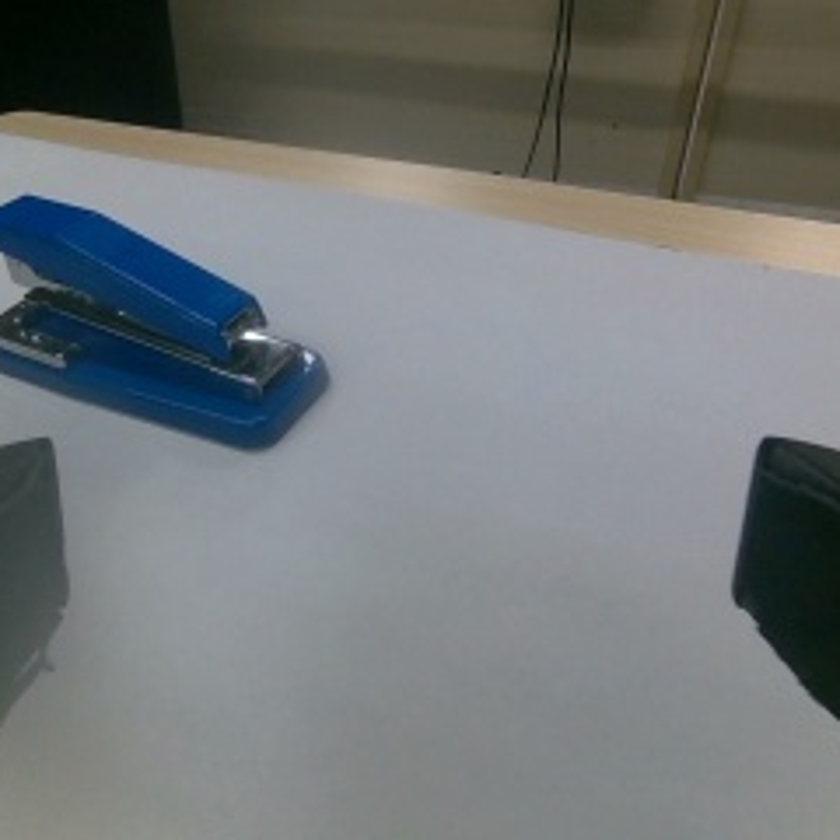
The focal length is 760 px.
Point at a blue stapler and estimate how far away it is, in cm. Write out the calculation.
Pixel: (134, 330)
Edges: (119, 408), (171, 252)
Size in the image = √((171 − 119)² + (408 − 252)²) = 164 px
Real size ≈ 5.8 cm
Depth = focal length × real size ÷ size in the image = 760 × 5.8 ÷ 164 = 26.9 cm
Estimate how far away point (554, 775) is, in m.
0.163
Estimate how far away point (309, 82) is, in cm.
151.3
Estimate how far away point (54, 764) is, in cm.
17.3
